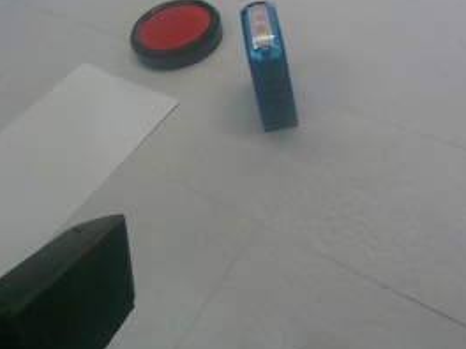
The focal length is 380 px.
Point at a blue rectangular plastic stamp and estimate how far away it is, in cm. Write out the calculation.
Position in the image: (269, 67)
Edge pixels: (251, 69), (286, 62)
Apparent size = sqrt((286 - 251)**2 + (69 - 62)**2) = 36 px
Actual size ~ 1.8 cm
Distance = focal length * actual size / apparent size = 380 * 1.8 / 36 = 19.0 cm
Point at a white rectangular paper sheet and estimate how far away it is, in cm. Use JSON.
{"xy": [36, 178], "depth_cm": 24.1}
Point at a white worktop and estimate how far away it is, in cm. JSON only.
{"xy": [458, 196], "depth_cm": 19.3}
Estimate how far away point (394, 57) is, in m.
0.252
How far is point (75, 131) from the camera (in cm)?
25.8
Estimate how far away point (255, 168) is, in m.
0.220
